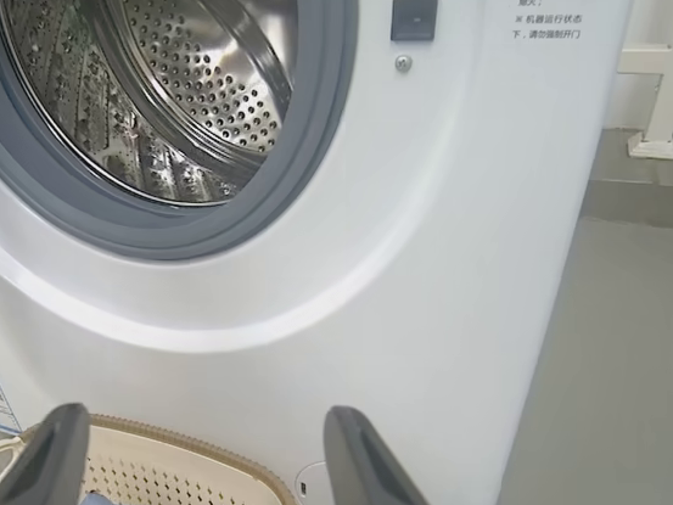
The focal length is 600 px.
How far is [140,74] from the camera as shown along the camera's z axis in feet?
2.551

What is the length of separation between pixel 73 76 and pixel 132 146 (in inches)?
4.14

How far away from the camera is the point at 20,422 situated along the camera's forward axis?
0.630 metres

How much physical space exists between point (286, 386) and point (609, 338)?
1.823ft

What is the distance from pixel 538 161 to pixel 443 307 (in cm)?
10.1

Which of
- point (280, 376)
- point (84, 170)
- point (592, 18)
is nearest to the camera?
point (592, 18)

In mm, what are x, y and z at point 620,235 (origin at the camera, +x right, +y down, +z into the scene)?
(446, -19, 1130)

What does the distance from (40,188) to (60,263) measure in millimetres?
70

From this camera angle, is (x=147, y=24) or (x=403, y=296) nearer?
(x=403, y=296)

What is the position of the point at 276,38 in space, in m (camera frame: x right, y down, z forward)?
(-0.071, -0.233, 0.724)

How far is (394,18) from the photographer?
359 millimetres

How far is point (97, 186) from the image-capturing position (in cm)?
52.2

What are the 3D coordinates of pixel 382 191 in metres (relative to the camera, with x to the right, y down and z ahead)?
(0.025, -0.036, 0.404)

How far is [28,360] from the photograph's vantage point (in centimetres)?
56.4

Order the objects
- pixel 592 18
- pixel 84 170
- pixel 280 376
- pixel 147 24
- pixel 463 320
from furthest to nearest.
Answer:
pixel 147 24 → pixel 84 170 → pixel 280 376 → pixel 463 320 → pixel 592 18

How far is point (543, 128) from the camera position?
347mm

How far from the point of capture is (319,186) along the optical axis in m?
0.416

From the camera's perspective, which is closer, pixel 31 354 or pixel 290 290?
pixel 290 290

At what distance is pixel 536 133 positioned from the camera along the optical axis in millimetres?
349

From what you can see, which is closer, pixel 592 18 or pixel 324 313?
pixel 592 18

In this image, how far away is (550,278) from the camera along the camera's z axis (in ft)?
1.251

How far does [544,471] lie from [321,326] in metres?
0.371

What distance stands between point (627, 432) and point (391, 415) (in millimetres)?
390
